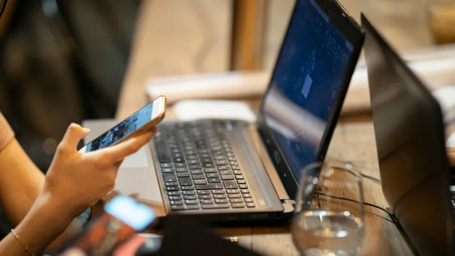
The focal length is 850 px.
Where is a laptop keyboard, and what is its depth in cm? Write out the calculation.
Pixel: (200, 167)
Edge pixels: (164, 124), (234, 207)
Apparent size = √((234 - 164)² + (207 - 124)²) = 109 px
True size ≈ 25.0 cm
Distance from the camera = focal length × true size / apparent size = 850 × 25.0 / 109 = 195.0 cm
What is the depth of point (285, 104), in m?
2.04
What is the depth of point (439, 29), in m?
2.89
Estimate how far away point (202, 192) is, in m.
1.83
